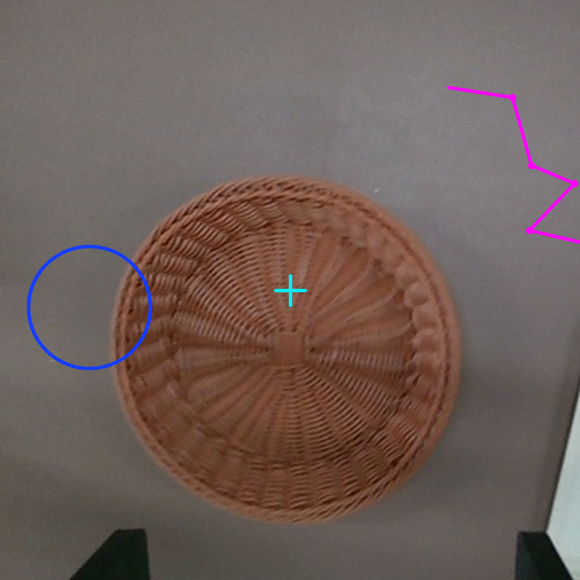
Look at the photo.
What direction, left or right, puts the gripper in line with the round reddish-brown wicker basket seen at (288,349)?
The lateral correction needed for the round reddish-brown wicker basket seen at (288,349) is to the left.
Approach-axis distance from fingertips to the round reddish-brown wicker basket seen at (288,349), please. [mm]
Counting only the direction the gripper points, the round reddish-brown wicker basket seen at (288,349) is ahead of the jaw tips by 397 mm.
